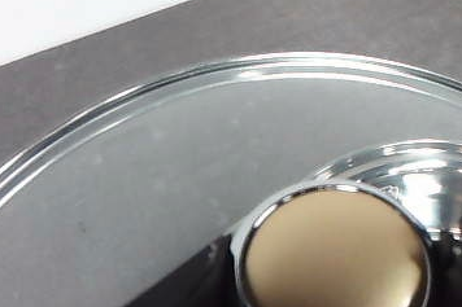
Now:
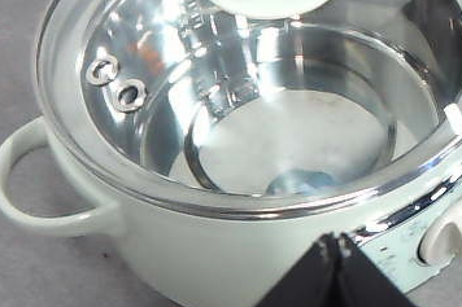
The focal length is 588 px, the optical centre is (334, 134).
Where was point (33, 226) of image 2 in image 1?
out of view
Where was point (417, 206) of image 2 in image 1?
out of view
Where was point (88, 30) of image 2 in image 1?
hidden
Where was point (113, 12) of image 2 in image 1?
hidden
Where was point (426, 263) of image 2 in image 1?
out of view
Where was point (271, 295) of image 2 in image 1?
on the gripper
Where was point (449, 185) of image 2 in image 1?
out of view
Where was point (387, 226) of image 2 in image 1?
out of view
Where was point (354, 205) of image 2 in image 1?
out of view
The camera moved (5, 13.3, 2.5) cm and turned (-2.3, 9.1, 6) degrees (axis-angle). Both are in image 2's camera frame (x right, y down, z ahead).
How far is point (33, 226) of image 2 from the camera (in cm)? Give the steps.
Same point in image 1: out of view, so can't triangulate
Estimated depth ≈ 25.6 cm
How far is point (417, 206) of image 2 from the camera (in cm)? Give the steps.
Same point in image 1: out of view, so can't triangulate
Estimated depth ≈ 25.8 cm
